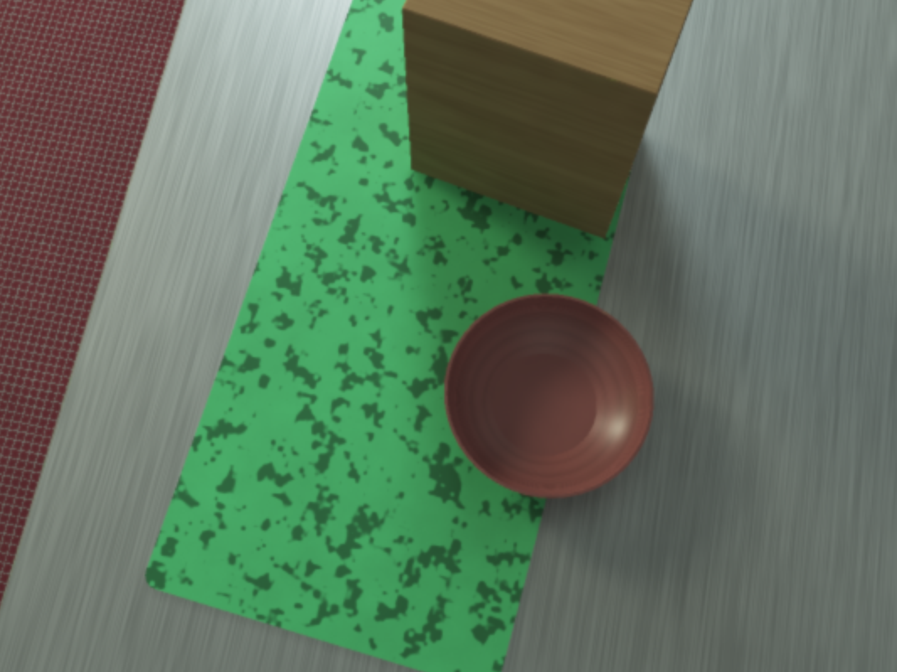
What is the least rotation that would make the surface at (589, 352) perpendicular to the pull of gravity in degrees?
31
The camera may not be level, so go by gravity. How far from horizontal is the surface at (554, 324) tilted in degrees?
38
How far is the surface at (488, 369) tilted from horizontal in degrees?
30
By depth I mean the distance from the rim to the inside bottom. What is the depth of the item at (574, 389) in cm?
2.7
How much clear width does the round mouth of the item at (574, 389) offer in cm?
11.5
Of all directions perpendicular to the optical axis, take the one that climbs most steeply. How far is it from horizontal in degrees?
17
